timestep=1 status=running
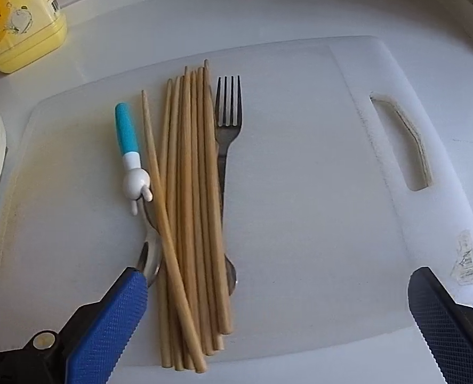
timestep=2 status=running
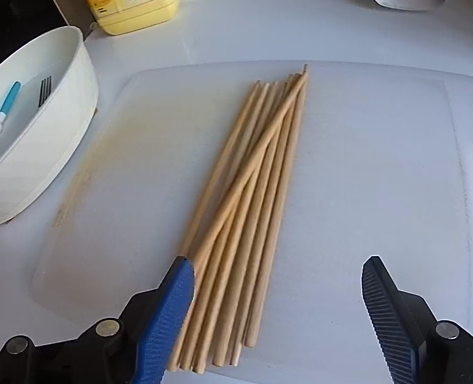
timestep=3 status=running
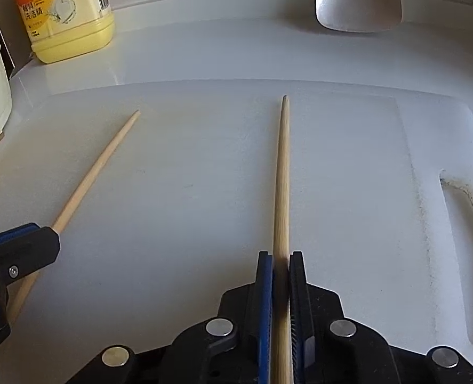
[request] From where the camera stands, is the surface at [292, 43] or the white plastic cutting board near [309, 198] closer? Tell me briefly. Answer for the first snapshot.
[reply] Looks like the white plastic cutting board near [309, 198].
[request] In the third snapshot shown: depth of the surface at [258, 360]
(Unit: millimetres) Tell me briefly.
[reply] 70 millimeters or so.
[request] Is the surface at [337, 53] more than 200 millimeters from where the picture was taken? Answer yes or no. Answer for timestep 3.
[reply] Yes
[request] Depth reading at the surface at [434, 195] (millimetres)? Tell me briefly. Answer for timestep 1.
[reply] The surface at [434, 195] sits about 201 millimeters away.
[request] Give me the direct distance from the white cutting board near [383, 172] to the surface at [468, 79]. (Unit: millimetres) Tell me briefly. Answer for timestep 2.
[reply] About 145 millimeters, straight-line.
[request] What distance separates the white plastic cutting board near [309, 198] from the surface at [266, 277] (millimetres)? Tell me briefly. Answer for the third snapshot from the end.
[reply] They're about 59 millimeters apart.
